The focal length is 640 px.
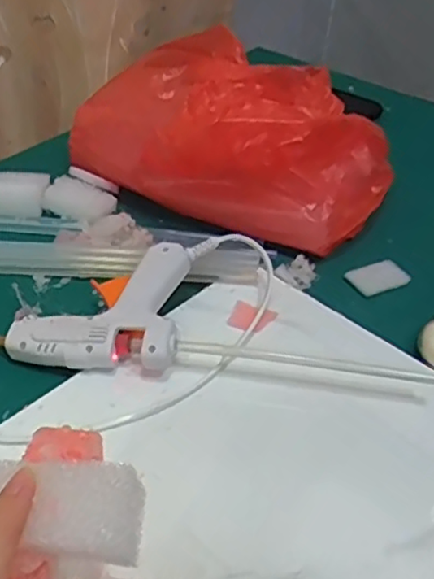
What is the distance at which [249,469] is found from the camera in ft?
1.283

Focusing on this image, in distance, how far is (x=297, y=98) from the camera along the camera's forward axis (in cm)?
51.0

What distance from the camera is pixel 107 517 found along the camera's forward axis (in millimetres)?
208

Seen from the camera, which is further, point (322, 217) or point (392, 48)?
point (392, 48)

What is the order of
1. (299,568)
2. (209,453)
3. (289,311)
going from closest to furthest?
(299,568) < (209,453) < (289,311)

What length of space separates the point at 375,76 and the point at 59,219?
842mm

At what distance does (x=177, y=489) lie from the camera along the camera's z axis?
0.372 m

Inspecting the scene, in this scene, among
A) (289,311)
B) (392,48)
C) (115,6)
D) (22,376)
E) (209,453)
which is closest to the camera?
(209,453)

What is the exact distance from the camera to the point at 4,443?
38.5 cm

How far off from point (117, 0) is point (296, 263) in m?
0.373

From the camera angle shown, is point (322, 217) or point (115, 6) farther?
point (115, 6)

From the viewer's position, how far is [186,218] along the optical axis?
57.2 centimetres

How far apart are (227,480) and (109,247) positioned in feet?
0.732

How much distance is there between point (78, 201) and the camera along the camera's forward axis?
0.575 metres

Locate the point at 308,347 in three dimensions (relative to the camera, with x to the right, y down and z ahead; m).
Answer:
(0.066, 0.042, 0.468)

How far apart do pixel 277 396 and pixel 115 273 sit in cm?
17.2

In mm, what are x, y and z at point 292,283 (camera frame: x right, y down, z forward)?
(61, -5, 519)

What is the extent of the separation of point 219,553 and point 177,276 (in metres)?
0.202

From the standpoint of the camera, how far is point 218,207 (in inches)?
21.68

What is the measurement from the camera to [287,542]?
0.356 meters

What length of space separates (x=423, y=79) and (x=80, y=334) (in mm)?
934

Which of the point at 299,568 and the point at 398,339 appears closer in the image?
the point at 299,568

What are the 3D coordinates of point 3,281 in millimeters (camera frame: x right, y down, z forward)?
(-172, -6, 508)
